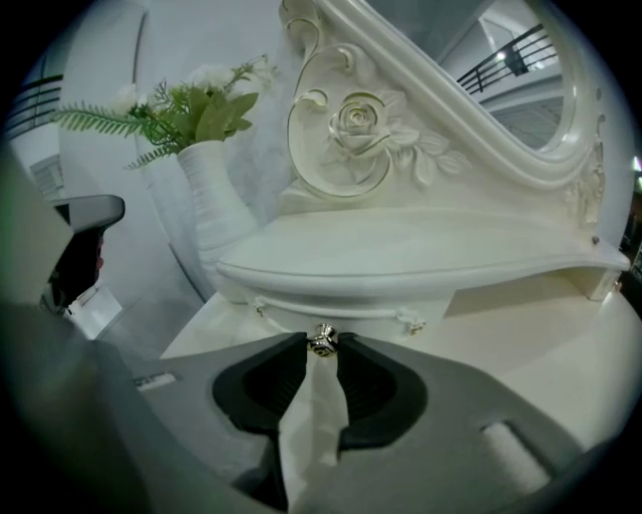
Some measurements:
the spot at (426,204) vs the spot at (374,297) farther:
the spot at (426,204)
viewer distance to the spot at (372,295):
2.9 inches
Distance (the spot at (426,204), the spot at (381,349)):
6.7 inches
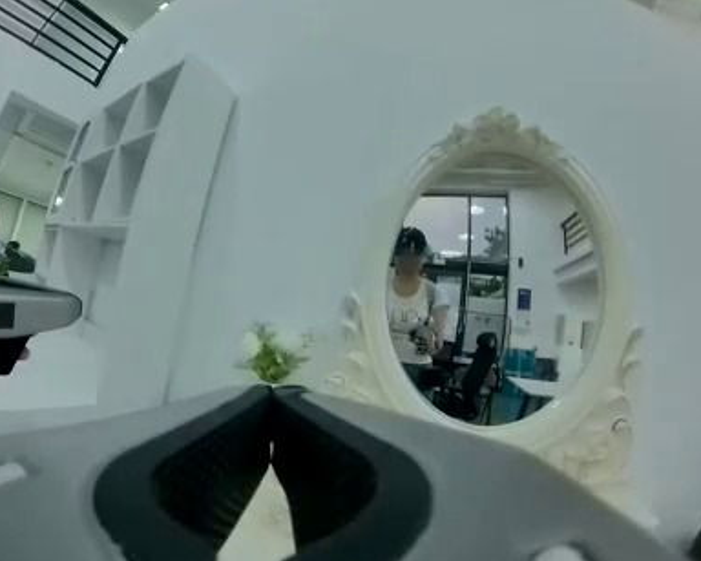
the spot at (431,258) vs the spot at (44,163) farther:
the spot at (44,163)
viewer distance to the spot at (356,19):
30.8 inches
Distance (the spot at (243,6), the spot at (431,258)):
66.1 inches
